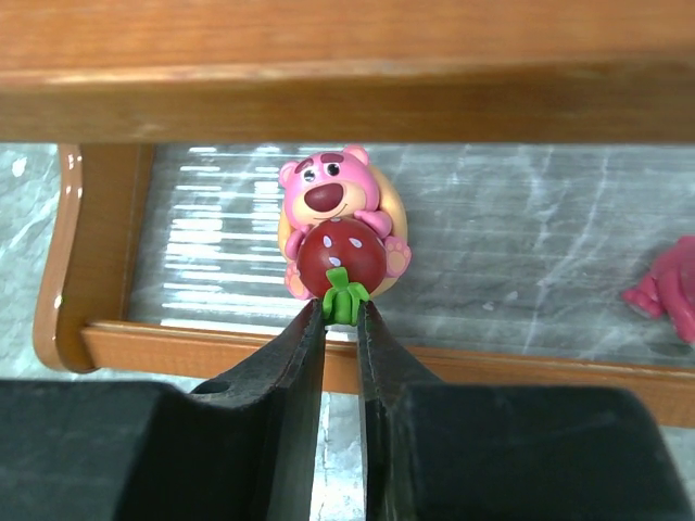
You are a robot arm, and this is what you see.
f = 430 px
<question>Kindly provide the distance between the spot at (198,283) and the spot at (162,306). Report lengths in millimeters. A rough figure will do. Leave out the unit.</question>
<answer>21</answer>
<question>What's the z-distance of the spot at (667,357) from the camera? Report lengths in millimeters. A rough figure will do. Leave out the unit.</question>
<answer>167</answer>
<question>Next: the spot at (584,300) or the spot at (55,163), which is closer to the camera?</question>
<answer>spot at (584,300)</answer>
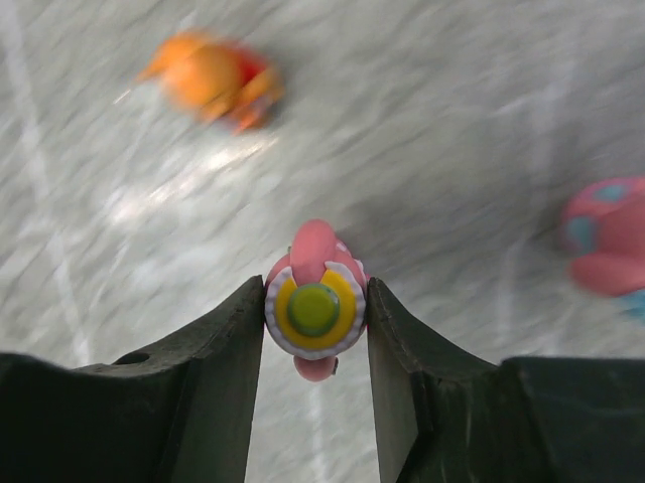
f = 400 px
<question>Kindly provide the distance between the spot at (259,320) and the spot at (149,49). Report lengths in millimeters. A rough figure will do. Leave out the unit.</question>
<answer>137</answer>
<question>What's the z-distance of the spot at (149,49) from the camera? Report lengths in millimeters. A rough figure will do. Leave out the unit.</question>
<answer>169</answer>
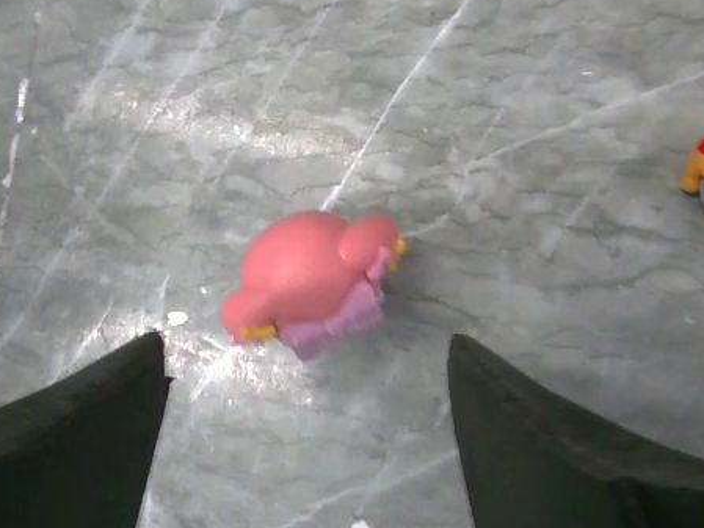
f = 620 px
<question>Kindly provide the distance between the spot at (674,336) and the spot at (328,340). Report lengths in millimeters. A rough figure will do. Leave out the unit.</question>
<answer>119</answer>
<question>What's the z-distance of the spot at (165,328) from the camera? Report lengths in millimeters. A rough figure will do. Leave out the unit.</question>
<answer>238</answer>
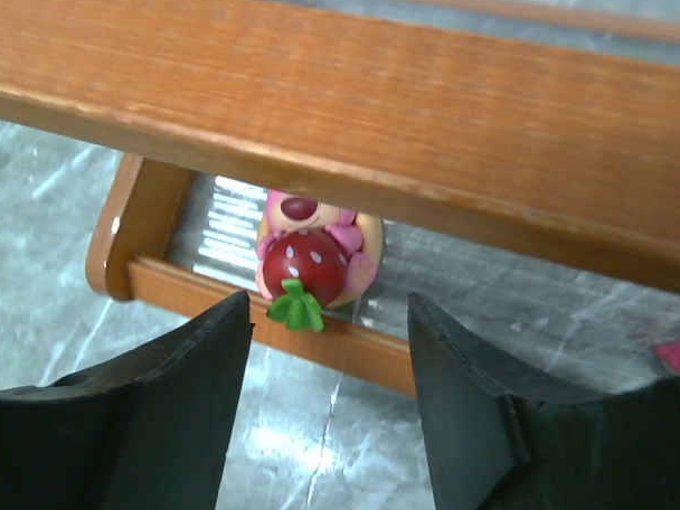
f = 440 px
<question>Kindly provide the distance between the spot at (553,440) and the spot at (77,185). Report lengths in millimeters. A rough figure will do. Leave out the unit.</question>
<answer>262</answer>
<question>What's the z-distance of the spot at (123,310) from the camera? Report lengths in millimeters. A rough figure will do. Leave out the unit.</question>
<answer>224</answer>
